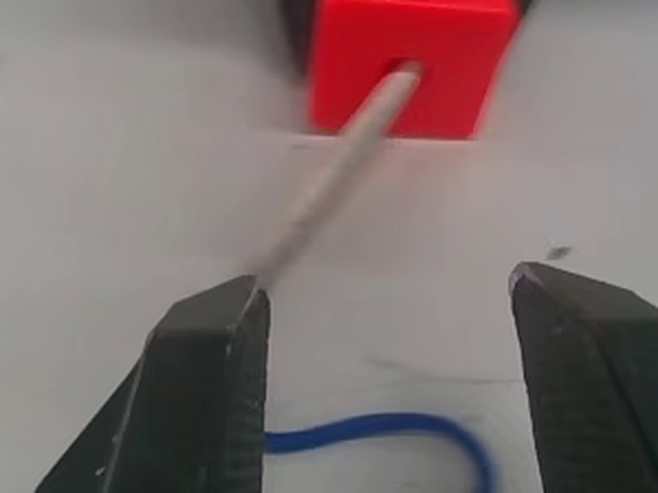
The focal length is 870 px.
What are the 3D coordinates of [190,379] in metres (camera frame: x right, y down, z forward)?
(-0.011, 0.011, 0.072)

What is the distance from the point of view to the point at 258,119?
0.144 m

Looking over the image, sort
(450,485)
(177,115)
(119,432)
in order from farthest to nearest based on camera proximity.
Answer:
1. (177,115)
2. (450,485)
3. (119,432)

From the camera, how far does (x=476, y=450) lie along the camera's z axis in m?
0.119

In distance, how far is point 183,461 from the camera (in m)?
0.065

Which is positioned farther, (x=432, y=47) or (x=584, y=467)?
(x=432, y=47)

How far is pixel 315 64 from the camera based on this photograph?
0.430 ft

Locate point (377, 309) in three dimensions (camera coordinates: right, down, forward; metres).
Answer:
(0.007, 0.009, 0.128)

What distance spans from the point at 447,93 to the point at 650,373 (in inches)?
2.91

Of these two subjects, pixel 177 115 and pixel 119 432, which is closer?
pixel 119 432

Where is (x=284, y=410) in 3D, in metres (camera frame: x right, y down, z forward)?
(-0.006, 0.022, 0.120)

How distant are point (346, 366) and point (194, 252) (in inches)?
1.12

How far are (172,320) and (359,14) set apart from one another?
6.1 centimetres

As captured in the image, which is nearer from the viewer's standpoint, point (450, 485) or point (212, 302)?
point (212, 302)

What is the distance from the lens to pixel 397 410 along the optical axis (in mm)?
121

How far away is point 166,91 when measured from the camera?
145 mm

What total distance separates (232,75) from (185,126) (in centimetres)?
1.3

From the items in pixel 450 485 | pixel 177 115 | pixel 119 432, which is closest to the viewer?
pixel 119 432

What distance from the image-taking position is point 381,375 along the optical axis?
4.85 inches

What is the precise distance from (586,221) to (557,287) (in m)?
0.056

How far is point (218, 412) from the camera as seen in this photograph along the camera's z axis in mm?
69

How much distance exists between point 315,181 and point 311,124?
0.039ft

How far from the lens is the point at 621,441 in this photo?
6.8cm
